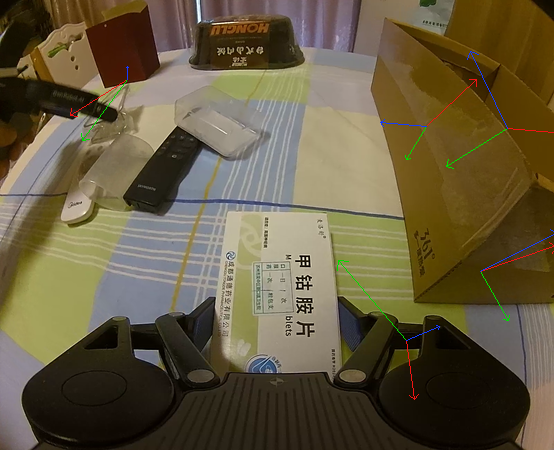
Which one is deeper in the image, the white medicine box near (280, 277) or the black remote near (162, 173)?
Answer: black remote
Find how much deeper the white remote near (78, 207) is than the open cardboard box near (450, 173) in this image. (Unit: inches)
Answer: 2.7
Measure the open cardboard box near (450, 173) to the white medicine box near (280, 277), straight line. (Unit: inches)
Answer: 4.7
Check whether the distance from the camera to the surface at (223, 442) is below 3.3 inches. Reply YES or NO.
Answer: YES.
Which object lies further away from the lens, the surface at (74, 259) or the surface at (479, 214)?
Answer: surface at (74, 259)
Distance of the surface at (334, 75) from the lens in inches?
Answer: 14.2
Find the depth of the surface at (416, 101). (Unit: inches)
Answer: 6.7
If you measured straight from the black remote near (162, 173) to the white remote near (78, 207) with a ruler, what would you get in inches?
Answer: 3.8
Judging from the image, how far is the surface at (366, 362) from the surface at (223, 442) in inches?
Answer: 1.8
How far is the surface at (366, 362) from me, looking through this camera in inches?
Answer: 2.5
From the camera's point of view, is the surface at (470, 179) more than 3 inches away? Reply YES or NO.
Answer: YES.
